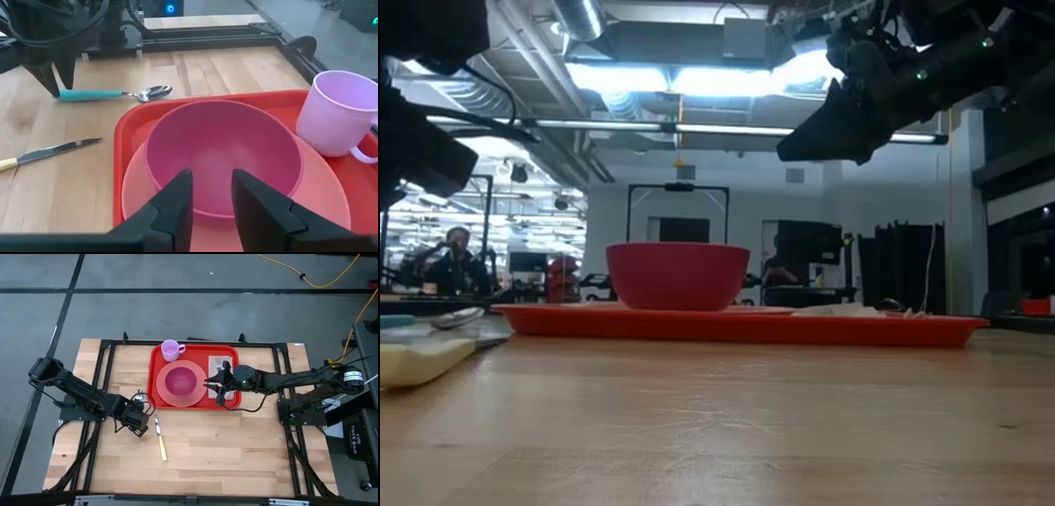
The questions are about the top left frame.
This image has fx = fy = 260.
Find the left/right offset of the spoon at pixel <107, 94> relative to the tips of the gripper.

Left: 5.8in.

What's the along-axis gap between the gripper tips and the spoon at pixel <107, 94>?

Roughly 13.2in.

